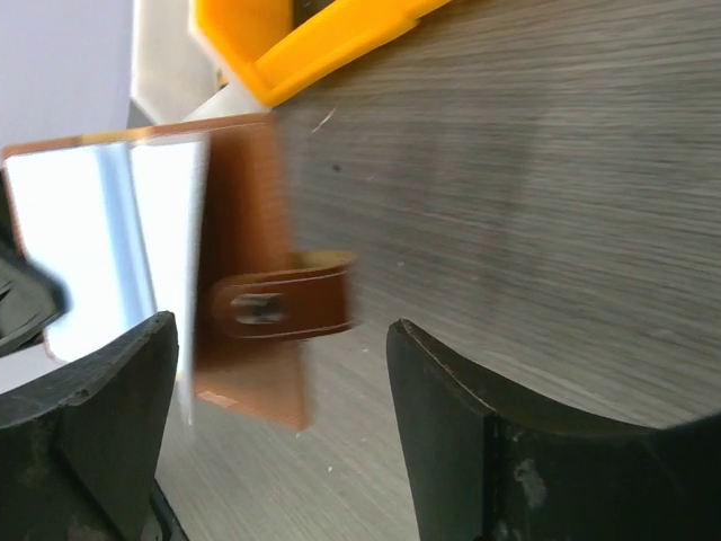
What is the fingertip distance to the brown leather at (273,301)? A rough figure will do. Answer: It measures 1 centimeter.
